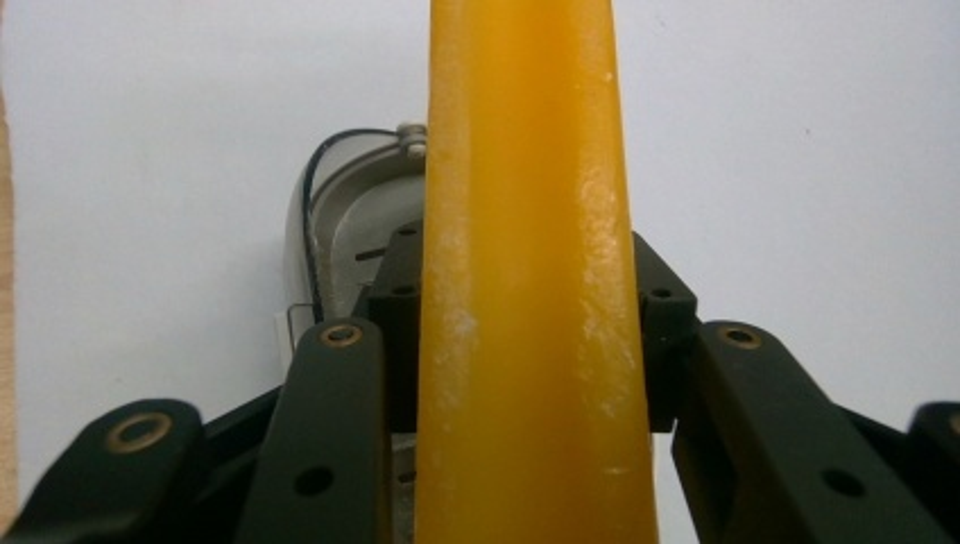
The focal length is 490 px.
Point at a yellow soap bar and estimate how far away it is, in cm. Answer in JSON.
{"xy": [535, 470], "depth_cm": 6.8}
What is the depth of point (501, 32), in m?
0.081
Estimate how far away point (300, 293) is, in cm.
12.8
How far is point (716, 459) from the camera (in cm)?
7.1
